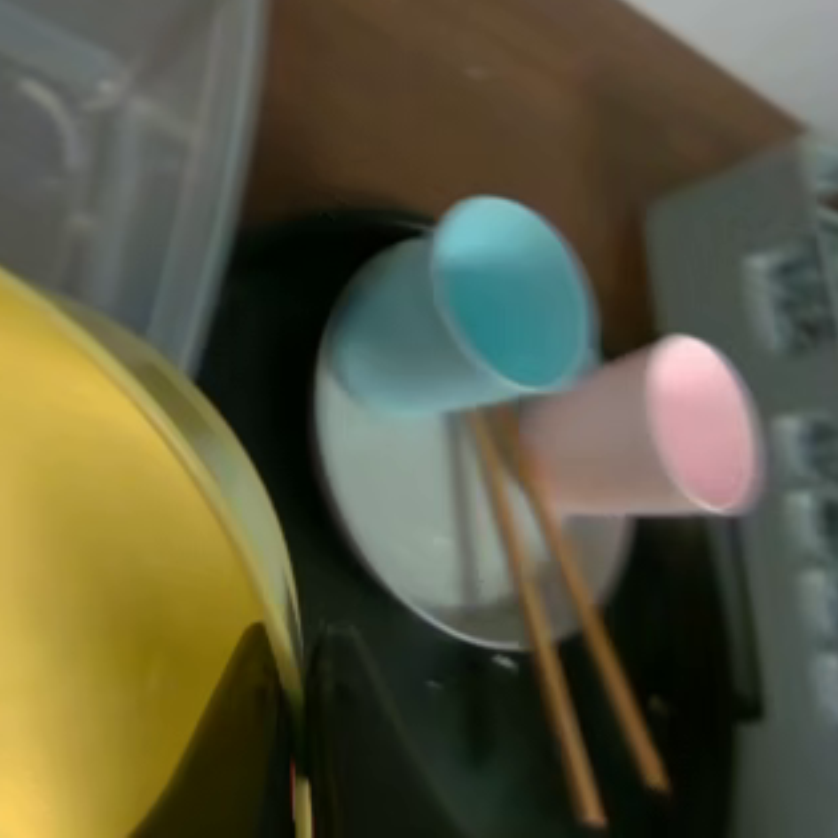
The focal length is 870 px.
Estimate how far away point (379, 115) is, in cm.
44.8
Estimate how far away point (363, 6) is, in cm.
46.5
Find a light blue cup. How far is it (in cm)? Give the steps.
Position in the image: (421, 357)
Opposite edges: (332, 332), (587, 279)
Size in the image = sqrt((587 - 332)^2 + (332 - 279)^2) = 260 px
True size ≈ 10.3 cm
Depth = focal length * true size / size in the image = 870 * 10.3 / 260 = 34.5 cm
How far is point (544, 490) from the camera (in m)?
0.401
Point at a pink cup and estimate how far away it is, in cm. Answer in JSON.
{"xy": [645, 440], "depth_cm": 34.3}
